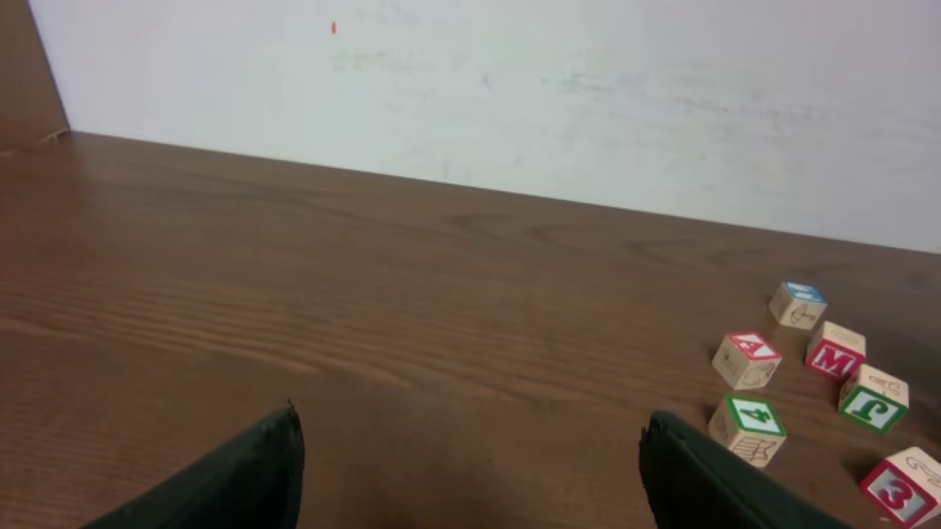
With respect to the fingers, the green-faced cube at <874, 394> is located on the right.
Centering the tool tip on the blue-faced cube at <799, 303> calls for a sideways translation of 28.7 centimetres right.
Moving straight along its axis, the tool tip reaches the level of the blue-faced cube at <799, 303> after 29.2 centimetres.
